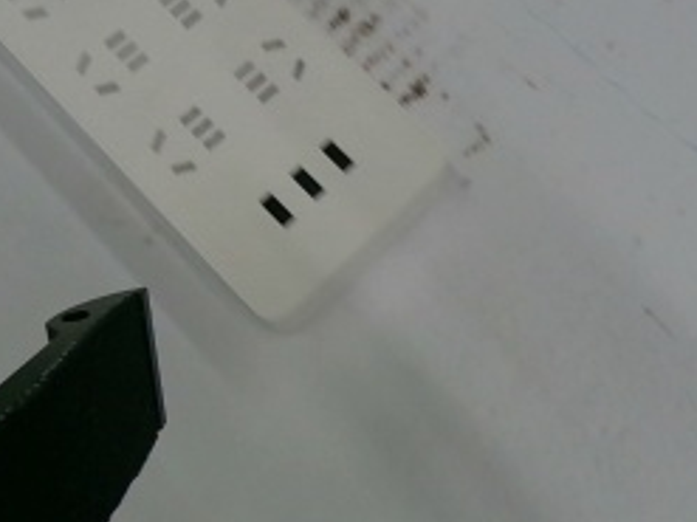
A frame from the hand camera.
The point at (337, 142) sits 21 centimeters from the camera.
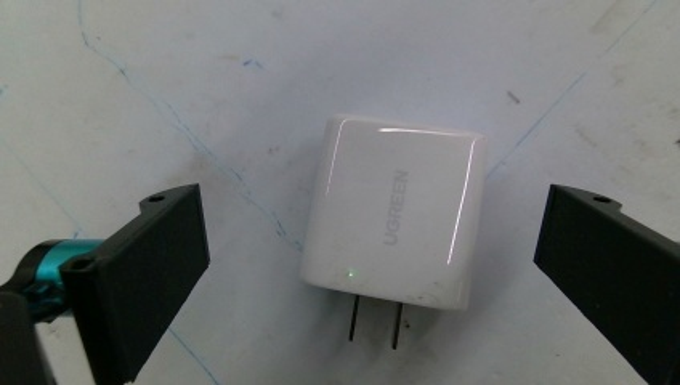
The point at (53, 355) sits 11 centimeters from the camera.
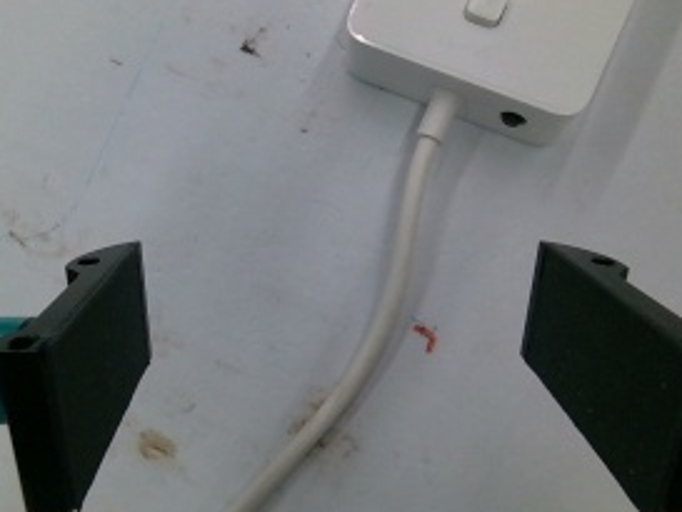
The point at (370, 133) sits 22 centimeters from the camera.
